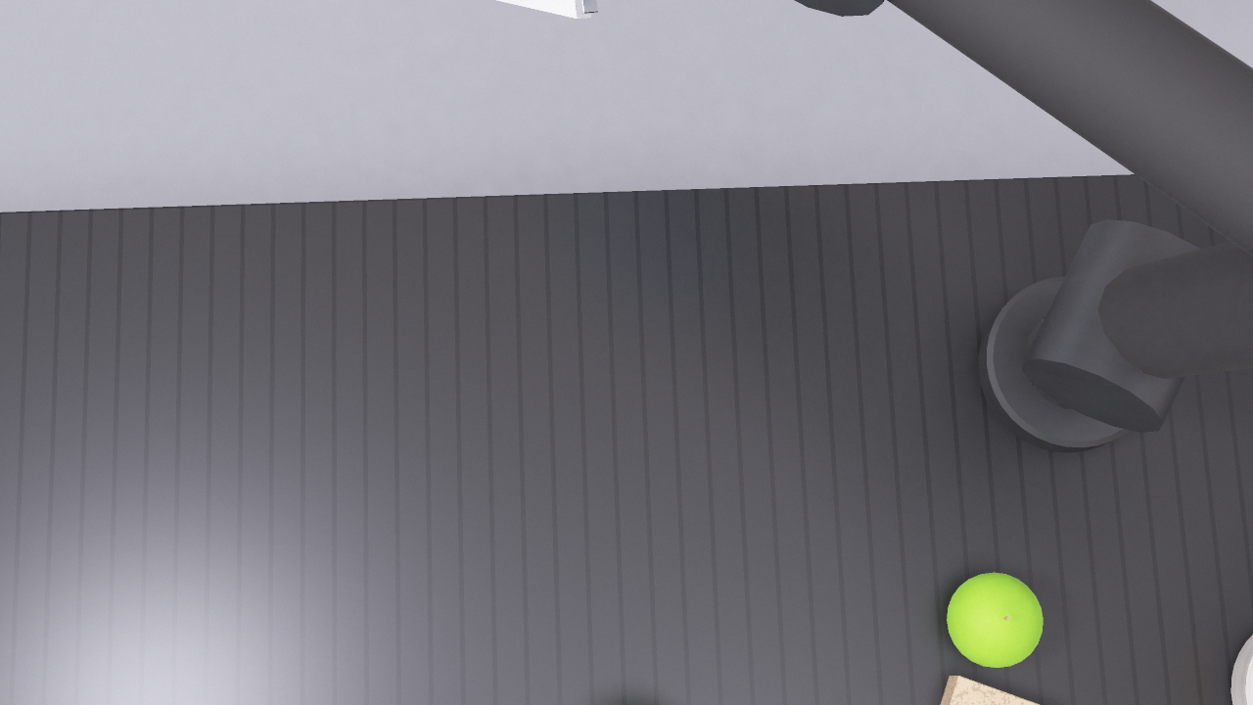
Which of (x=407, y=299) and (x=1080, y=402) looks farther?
(x=407, y=299)

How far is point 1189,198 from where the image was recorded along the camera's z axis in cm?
80.4

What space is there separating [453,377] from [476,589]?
15.9 centimetres

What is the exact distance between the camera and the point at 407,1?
7.130 ft

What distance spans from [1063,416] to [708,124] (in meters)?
1.067

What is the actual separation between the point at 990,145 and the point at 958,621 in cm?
115.5

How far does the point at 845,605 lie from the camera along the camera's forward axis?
116.3cm

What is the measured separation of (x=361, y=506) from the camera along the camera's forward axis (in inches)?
46.22

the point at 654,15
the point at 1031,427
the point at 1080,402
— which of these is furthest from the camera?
the point at 654,15

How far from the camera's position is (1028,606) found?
1.108 m

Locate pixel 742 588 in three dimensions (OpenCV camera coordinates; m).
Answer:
(0.085, 0.173, 1.165)

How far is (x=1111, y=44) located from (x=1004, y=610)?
453 mm

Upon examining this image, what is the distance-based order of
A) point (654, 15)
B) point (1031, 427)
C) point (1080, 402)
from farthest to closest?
point (654, 15)
point (1031, 427)
point (1080, 402)

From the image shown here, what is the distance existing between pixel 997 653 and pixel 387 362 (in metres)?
0.491

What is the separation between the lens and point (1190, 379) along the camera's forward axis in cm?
119.9

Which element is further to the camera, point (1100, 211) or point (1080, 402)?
point (1100, 211)

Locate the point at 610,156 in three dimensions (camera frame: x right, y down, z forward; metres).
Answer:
(-0.022, -0.264, 2.132)

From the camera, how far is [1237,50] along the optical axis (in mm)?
2171

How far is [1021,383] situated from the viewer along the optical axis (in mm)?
1162

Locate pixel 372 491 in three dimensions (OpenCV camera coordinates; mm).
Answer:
(-188, 103, 1176)

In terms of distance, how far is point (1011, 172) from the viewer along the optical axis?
2133 millimetres

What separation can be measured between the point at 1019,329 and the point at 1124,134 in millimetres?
378
